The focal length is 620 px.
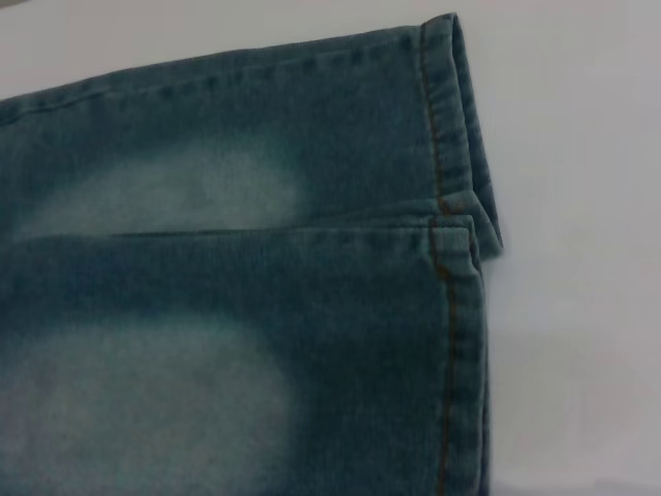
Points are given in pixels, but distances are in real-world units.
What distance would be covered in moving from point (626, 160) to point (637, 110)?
2.7 centimetres

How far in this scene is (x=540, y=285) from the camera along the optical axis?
0.871ft

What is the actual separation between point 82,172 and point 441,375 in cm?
25.3

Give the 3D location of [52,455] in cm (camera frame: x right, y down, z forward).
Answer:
(-13.6, 9.8, 30.0)

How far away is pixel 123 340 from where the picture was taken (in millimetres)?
313

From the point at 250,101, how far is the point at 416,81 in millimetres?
98

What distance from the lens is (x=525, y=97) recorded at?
30.9 cm

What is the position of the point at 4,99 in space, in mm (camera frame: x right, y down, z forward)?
(-230, -104, 437)

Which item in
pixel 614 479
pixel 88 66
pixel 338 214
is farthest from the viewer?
pixel 88 66

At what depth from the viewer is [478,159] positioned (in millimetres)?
300

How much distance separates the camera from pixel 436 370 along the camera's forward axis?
10.28 inches

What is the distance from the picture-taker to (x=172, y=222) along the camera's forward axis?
0.343 m

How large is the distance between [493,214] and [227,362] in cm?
14.0

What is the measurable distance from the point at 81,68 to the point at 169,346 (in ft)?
0.760

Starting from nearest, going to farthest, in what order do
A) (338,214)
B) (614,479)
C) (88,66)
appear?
(614,479) → (338,214) → (88,66)

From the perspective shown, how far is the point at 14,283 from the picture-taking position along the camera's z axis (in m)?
0.334

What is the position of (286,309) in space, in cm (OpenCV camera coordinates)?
(-2.4, 2.8, 28.9)

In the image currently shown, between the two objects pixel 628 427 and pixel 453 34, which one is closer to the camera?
pixel 628 427

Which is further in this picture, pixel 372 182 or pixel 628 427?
pixel 372 182

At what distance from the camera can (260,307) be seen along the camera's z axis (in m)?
0.293

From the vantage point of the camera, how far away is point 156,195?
356mm
